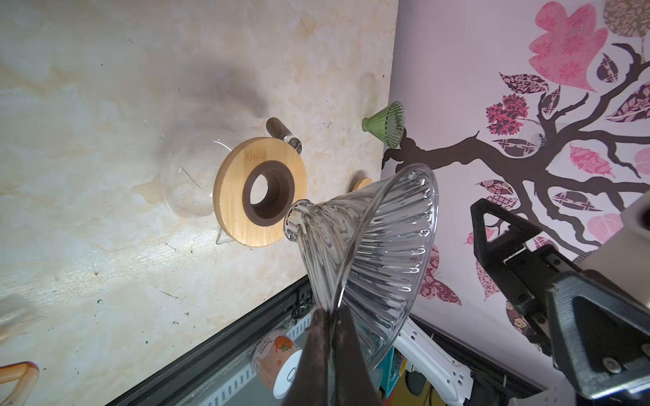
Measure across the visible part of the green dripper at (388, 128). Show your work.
Actual span ≈ 8.3 cm
Edges: (379, 112), (397, 145)
Apparent span = sqrt((397 - 379)^2 + (145 - 112)^2) = 38 px
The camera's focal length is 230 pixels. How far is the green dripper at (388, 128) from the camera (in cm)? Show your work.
Depth = focal length * actual span / apparent span = 230 * 8.3 / 38 = 50.2 cm
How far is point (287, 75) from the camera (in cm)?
35.5
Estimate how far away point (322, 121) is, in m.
0.435
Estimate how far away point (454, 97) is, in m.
0.592
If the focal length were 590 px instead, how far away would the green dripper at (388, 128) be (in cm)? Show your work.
Depth = focal length * actual span / apparent span = 590 * 8.3 / 38 = 128.9 cm
